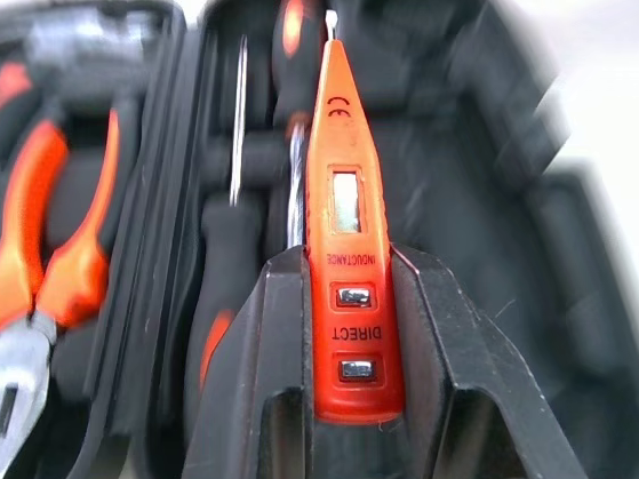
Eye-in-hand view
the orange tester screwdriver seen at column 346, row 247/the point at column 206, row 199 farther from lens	The point at column 206, row 199.
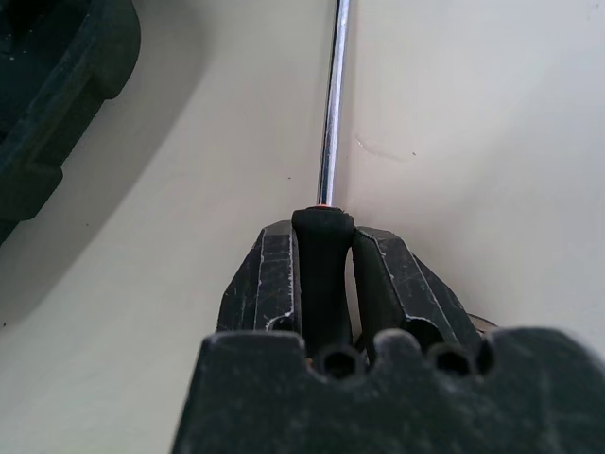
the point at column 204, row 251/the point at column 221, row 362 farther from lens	The point at column 204, row 251.
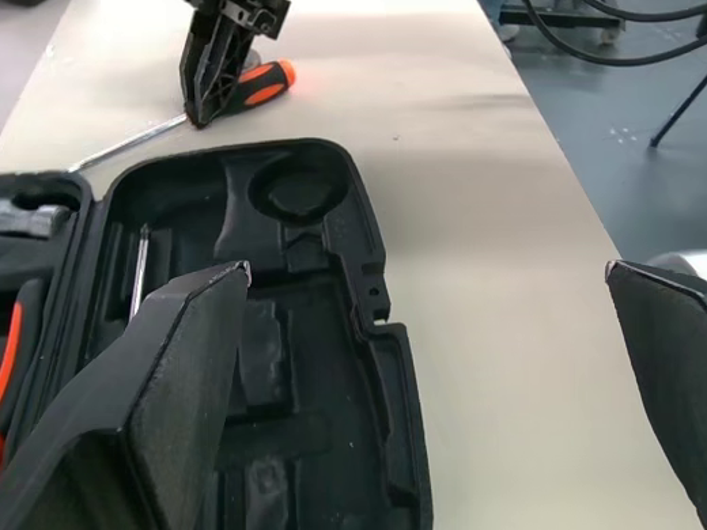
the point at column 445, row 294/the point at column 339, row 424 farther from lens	The point at column 445, row 294.
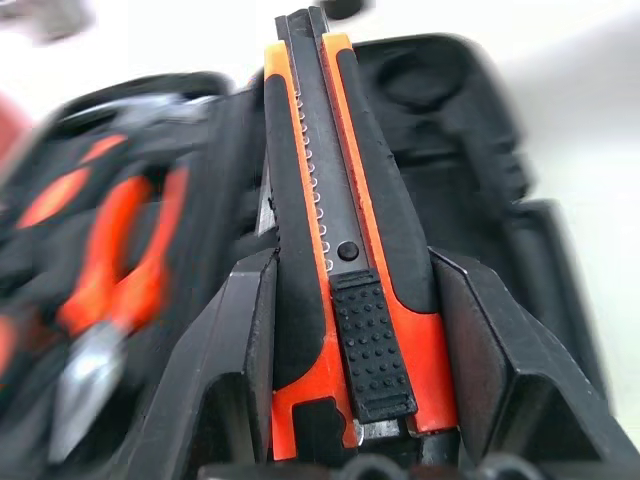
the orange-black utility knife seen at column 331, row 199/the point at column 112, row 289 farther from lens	The point at column 112, row 289.
